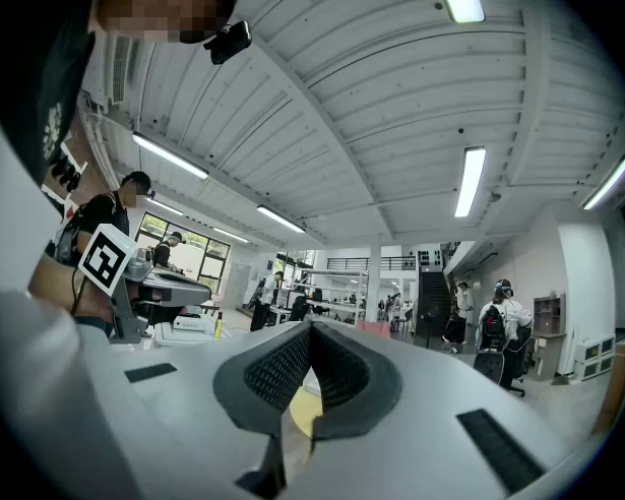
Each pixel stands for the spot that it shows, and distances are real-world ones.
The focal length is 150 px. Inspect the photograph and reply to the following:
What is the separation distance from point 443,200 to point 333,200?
193.3 cm

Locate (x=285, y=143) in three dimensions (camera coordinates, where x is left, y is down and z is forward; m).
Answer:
(0.345, -1.346, 1.712)

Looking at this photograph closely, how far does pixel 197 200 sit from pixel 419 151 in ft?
15.851

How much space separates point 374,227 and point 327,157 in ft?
7.091

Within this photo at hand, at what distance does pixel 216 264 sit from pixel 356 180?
17.844ft

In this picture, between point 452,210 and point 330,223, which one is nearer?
point 452,210

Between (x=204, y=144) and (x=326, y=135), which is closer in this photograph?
(x=326, y=135)

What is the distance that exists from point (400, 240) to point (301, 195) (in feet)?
8.313

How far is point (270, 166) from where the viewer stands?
213.6cm

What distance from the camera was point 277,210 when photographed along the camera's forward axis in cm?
337.4

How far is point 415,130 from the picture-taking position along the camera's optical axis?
46.94 inches

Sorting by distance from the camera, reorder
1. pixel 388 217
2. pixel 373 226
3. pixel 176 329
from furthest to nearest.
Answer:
pixel 373 226, pixel 388 217, pixel 176 329

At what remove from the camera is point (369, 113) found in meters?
1.164

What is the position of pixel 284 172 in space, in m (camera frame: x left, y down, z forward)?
(0.444, -1.218, 2.245)

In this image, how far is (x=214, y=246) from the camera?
514.8cm

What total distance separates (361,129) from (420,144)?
0.698 metres

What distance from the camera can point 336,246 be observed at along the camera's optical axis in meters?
4.478

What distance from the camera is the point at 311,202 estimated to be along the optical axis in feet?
9.881

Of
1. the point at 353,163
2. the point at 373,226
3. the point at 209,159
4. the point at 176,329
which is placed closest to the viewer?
the point at 176,329

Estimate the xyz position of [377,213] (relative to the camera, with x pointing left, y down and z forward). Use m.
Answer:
(-1.131, -0.626, 2.535)

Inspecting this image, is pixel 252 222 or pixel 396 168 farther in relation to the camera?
pixel 252 222

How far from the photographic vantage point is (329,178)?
2230mm

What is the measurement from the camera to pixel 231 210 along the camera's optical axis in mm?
3885
